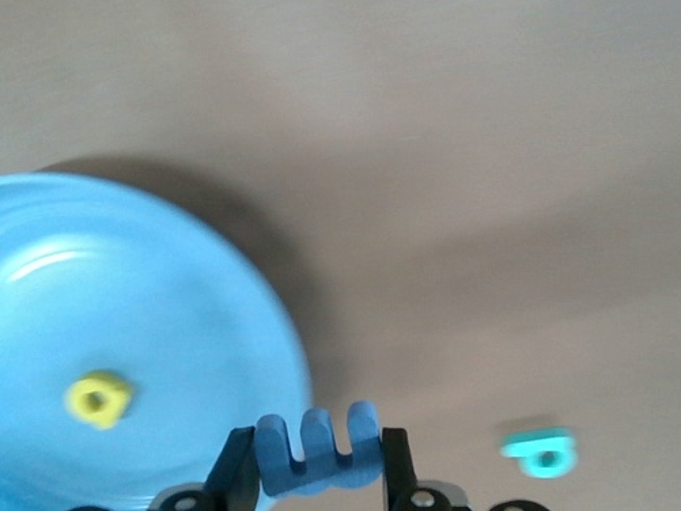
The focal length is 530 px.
> When you look at this picture and think about how far things are from the camera, which would you say is nearer, the surface at (37, 358) or the surface at (180, 89)? Answer in JSON.
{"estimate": "surface at (180, 89)"}
> Point to a blue plate, then give the depth in mm. Answer in JSON.
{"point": [34, 291], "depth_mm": 239}
> For this image, is the surface at (608, 434) less than 100 mm away from the camera? Answer in JSON.
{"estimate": false}
